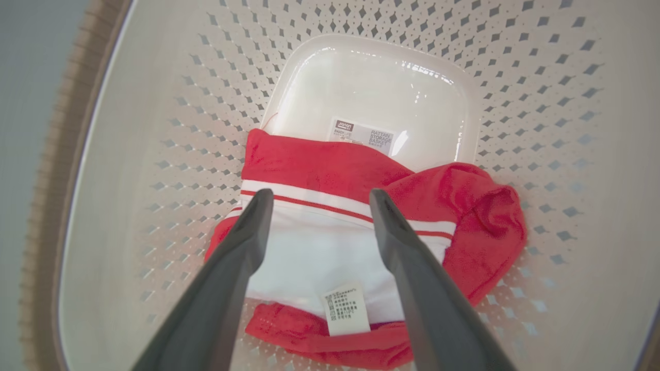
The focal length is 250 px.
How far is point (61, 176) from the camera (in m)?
0.095
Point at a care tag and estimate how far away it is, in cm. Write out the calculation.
Pixel: (345, 309)
Opposite edges: (340, 286), (350, 334)
Apparent span = sqrt((350 - 340)^2 + (334 - 286)^2) = 49 px
Real span ≈ 3.0 cm
Depth = focal length * real span / apparent span = 250 * 3.0 / 49 = 15.3 cm
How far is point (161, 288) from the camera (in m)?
0.147
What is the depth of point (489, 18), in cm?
16.6
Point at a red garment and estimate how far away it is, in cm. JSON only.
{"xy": [314, 247], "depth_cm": 17.0}
